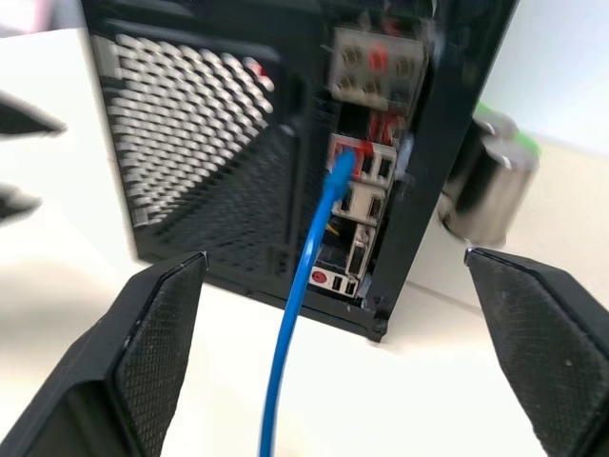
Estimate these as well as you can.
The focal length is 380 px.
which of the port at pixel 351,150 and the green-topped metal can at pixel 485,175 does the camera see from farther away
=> green-topped metal can
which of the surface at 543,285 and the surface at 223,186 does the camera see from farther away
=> surface at 223,186
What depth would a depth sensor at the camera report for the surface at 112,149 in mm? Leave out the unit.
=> 217
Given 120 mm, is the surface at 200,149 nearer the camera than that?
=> No
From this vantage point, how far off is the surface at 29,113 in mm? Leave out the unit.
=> 204
